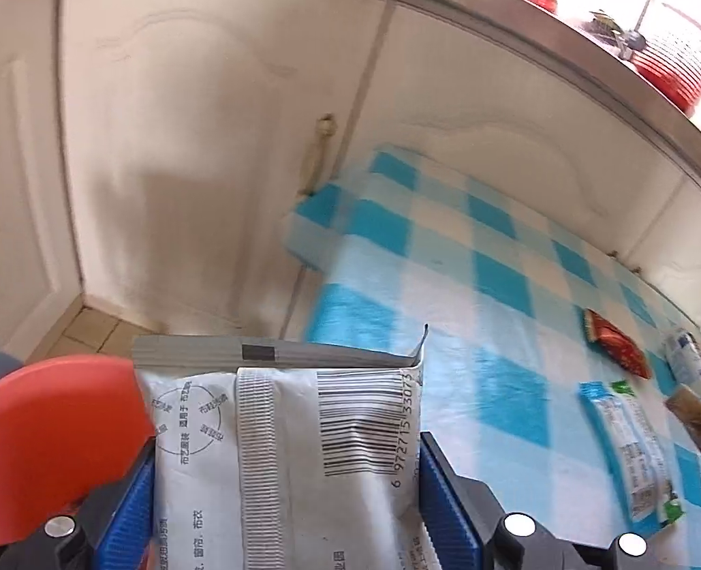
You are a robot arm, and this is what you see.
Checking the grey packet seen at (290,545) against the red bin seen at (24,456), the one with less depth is the grey packet.
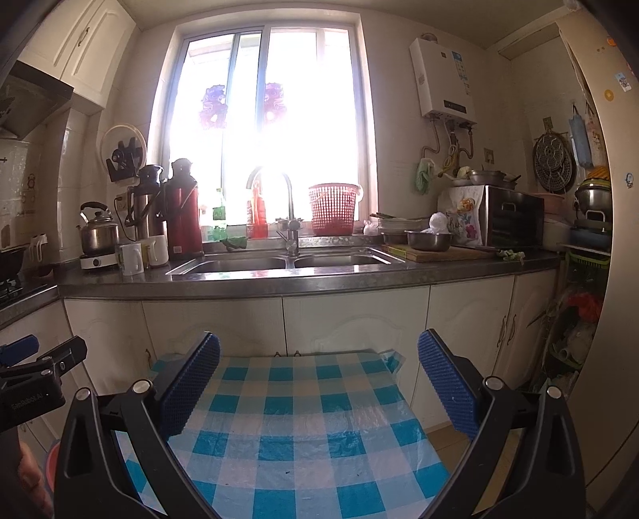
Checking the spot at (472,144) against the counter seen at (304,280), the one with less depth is the counter seen at (304,280).
